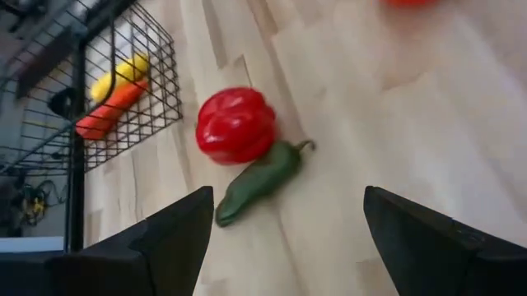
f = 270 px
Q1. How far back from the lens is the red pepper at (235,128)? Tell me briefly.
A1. 10.2 inches from the camera.

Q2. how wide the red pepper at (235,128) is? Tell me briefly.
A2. Best guess: 3.1 inches.

